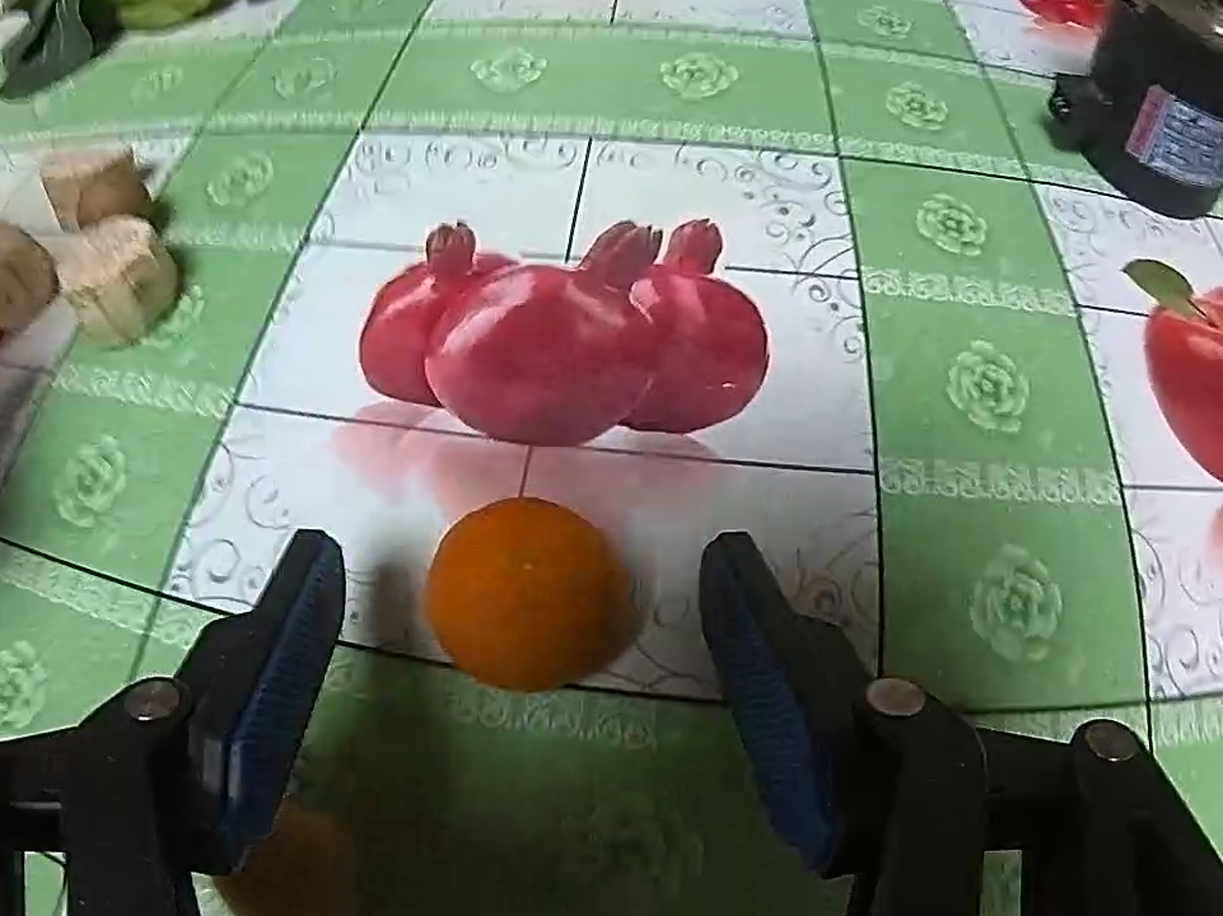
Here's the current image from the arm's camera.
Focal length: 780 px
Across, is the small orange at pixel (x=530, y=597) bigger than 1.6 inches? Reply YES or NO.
NO
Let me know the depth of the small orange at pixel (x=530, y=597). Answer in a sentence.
I'd estimate 4.3 inches.
